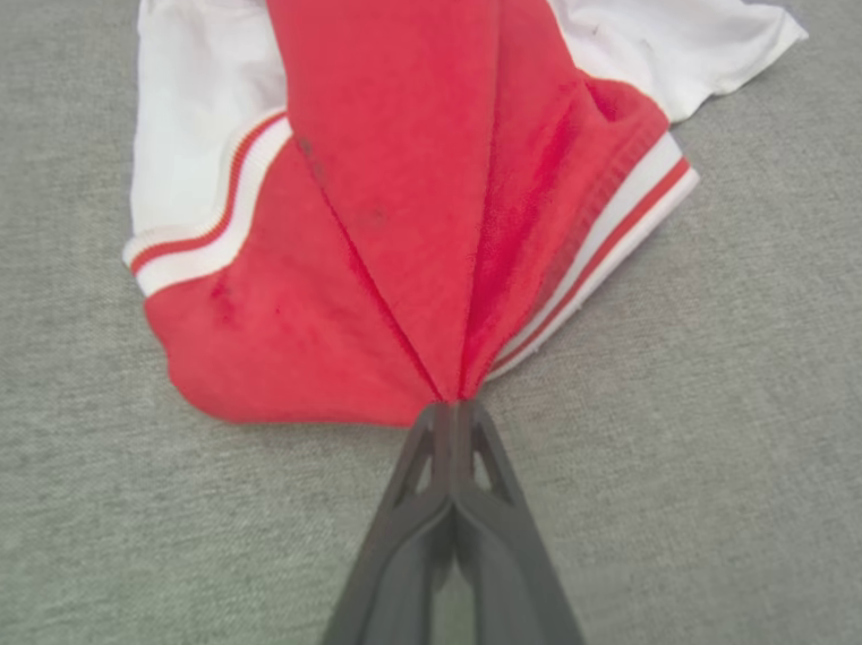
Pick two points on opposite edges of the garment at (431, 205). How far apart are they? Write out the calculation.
True size ≈ 14.1 cm
Edge pixels: (131, 205), (676, 205)
Size in the image = 676 - 131 = 545 px
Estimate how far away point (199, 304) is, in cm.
12.6
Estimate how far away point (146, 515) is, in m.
0.113
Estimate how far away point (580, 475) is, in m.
0.128
